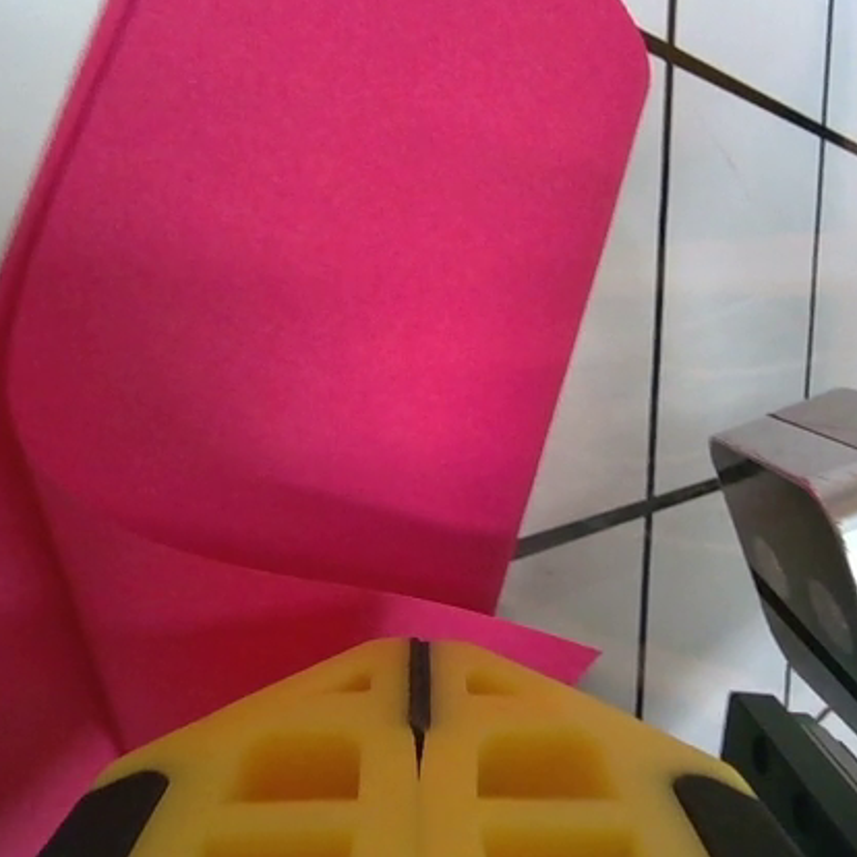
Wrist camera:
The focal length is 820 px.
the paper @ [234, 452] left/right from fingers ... 24 millimetres to the left
